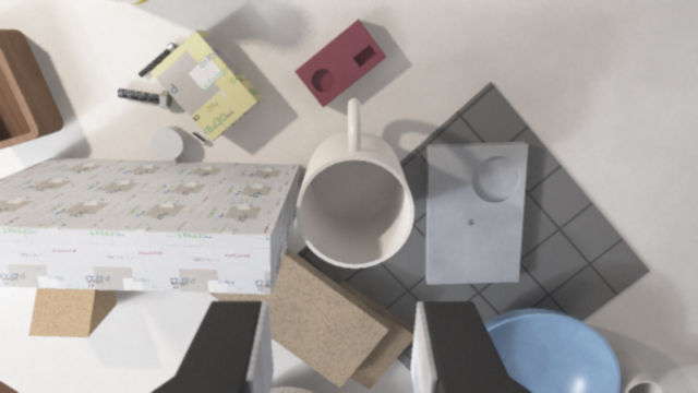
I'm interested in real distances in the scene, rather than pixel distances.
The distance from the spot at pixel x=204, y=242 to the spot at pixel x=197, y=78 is 0.185 metres.
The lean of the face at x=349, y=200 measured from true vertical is 90 deg.
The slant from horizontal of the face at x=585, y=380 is 48 deg.
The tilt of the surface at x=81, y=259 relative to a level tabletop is 0 deg.
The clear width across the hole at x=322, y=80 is 0.021 metres.
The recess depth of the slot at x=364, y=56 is 0.009 metres.
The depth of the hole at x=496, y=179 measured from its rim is 0.005 metres.
